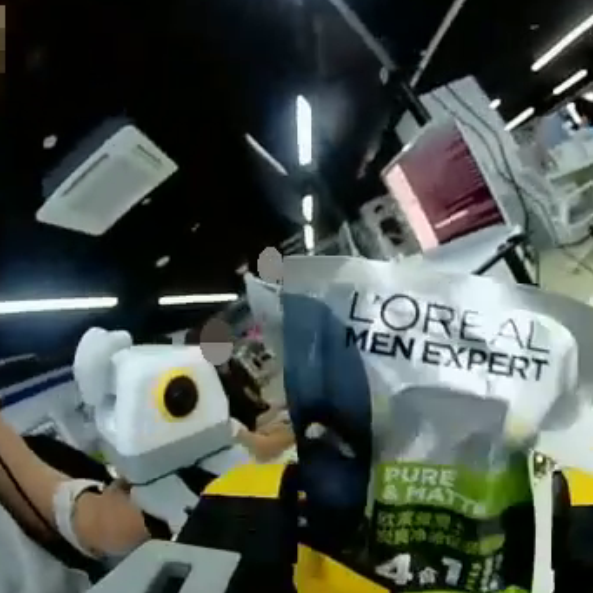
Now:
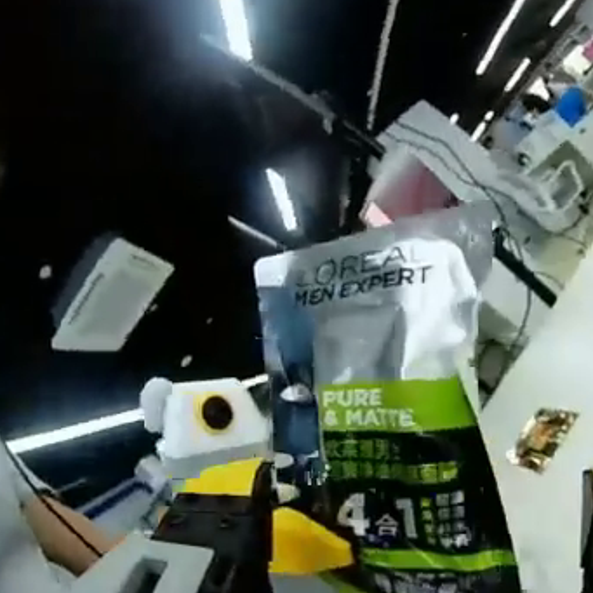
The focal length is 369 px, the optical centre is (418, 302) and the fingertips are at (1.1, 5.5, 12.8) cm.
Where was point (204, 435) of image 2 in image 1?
[163, 422]
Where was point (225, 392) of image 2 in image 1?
[192, 370]
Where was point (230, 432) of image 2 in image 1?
[192, 417]
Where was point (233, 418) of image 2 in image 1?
[198, 401]
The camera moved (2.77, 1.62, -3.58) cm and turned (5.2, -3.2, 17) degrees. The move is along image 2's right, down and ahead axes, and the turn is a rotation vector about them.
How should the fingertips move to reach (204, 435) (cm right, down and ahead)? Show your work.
Match in image 1: (163, 422)
Lens distortion: too large to triangulate
Depth ~ 18.7 cm
Right of the camera ~ -13.1 cm
Down from the camera ~ 8.1 cm
Offset = (right, down, depth) - fingertips = (-13.1, 8.1, 18.7) - (1.1, 5.5, 12.8) = (-14.2, 2.6, 5.9) cm
Would closing now pinch that exact spot? no
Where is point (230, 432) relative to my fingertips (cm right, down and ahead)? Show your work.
Match in image 1: (192, 417)
Lens distortion: too large to triangulate
Depth ~ 20.0 cm
Right of the camera ~ -11.8 cm
Down from the camera ~ 8.2 cm
Offset = (right, down, depth) - fingertips = (-11.8, 8.2, 20.0) - (1.1, 5.5, 12.8) = (-12.9, 2.7, 7.2) cm
Would closing now pinch that exact spot? no
